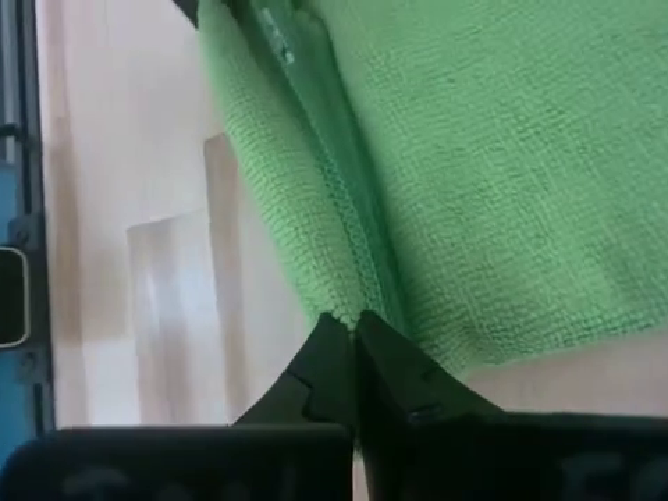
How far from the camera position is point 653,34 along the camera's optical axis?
109 mm

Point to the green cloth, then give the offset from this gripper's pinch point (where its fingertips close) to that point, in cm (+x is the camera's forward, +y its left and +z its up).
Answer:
(354, 284), offset (0.0, -0.3, 1.1)

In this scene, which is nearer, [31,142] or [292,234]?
[292,234]

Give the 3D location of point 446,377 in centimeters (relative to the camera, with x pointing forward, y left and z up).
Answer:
(7.3, -1.7, -2.0)

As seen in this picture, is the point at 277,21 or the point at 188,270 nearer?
the point at 277,21

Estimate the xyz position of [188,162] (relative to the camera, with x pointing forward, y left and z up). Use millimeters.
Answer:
(169, 56, 34)

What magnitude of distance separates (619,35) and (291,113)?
82 mm

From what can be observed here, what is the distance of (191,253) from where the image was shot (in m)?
0.166

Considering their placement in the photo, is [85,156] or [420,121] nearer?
[420,121]

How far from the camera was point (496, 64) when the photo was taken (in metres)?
0.122

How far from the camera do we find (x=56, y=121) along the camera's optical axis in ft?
0.669

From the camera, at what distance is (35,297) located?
0.194m

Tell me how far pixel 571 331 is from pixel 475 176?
0.044m

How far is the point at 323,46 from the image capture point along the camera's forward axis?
14.3cm

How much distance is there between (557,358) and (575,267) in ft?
0.080

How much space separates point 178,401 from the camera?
16.5 cm

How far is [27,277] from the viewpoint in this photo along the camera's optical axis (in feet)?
0.621

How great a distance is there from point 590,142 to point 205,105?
0.415 feet
